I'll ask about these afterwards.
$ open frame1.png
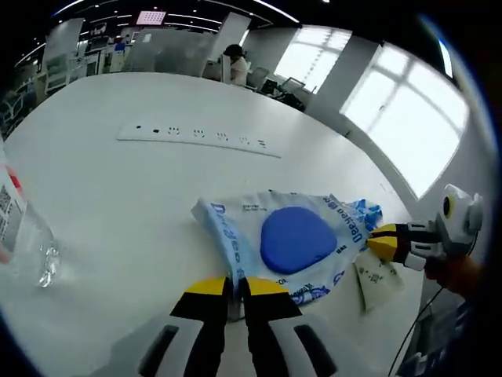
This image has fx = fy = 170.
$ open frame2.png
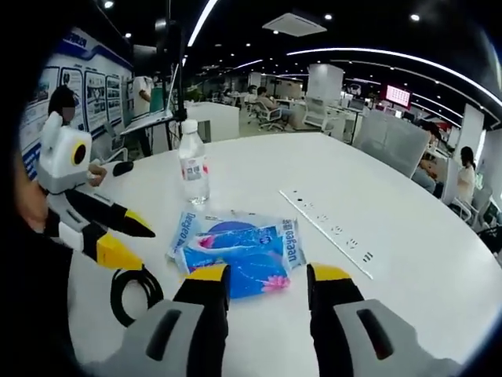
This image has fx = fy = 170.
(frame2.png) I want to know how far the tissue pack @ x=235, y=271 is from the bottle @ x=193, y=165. Around 21 cm.
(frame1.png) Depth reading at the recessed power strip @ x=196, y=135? Somewhere near 25 cm.
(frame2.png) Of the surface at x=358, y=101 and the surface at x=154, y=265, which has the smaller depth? Pretty sure it's the surface at x=154, y=265.
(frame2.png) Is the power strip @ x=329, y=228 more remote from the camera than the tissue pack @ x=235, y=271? Yes
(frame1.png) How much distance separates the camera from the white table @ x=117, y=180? 15 cm.
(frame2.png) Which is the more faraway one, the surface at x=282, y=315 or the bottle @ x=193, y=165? The bottle @ x=193, y=165, it's more distant.
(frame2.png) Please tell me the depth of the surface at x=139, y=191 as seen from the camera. The depth is 38 cm.
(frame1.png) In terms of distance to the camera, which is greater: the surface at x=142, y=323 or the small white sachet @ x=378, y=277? It's the small white sachet @ x=378, y=277.
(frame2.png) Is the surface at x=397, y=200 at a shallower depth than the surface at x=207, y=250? No
